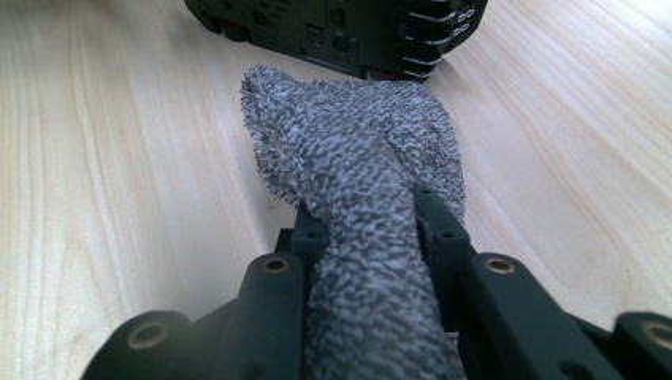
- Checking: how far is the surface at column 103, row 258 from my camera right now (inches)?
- 5.3 in
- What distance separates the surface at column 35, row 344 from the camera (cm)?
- 12.1 cm
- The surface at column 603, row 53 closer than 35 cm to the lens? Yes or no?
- Yes
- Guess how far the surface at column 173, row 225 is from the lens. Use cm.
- 14.0 cm
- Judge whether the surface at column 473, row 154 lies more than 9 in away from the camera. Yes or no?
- No
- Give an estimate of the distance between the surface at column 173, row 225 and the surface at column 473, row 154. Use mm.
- 129 mm
